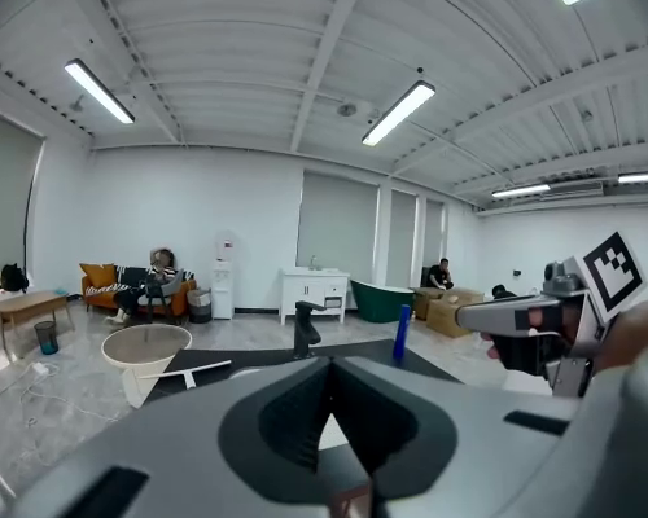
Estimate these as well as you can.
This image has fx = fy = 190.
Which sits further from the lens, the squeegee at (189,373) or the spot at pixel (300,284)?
spot at pixel (300,284)

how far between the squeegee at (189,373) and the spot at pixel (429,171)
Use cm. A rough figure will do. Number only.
436

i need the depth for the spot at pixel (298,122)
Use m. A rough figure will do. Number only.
2.18

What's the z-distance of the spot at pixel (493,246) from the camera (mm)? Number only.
4110

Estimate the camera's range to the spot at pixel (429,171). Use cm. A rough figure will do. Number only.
340

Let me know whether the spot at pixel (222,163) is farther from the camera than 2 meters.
yes

